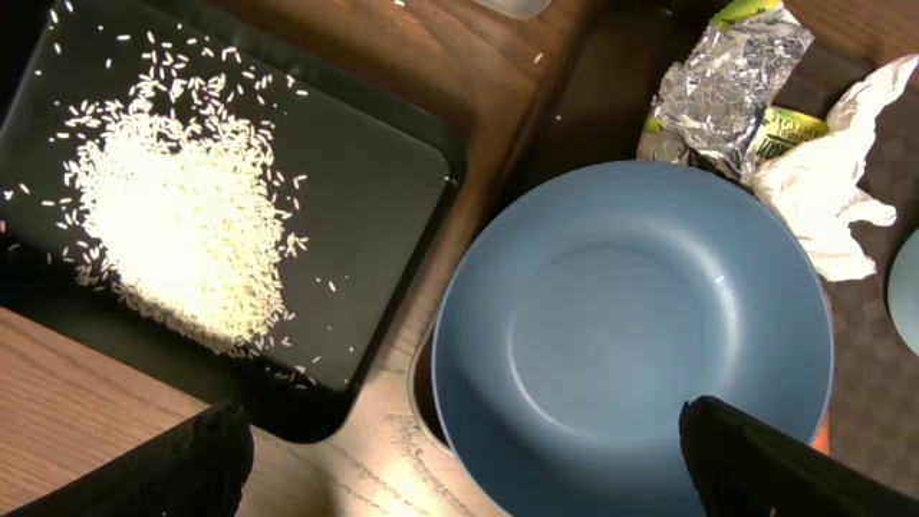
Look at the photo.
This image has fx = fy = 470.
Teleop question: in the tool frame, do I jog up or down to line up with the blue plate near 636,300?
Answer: down
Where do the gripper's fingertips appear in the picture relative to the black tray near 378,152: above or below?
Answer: below
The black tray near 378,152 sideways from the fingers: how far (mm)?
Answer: left 50 millimeters
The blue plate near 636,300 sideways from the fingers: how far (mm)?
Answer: right 103 millimeters
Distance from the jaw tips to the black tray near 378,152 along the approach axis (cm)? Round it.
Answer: around 20 centimeters
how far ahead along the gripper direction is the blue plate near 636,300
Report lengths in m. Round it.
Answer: around 0.17 meters
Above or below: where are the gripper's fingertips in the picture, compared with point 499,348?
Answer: below
